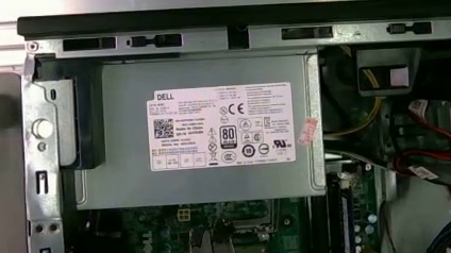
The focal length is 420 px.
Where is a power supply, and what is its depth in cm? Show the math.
Location: (202, 130)
Edges: (104, 134), (317, 122)
Apparent size = sqrt((317 - 104)**2 + (134 - 122)**2) = 213 px
Real size ~ 11.3 cm
Depth = focal length * real size / apparent size = 420 * 11.3 / 213 = 22.3 cm
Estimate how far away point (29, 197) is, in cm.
20.8
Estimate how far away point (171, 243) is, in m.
0.360
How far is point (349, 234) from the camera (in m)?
0.338
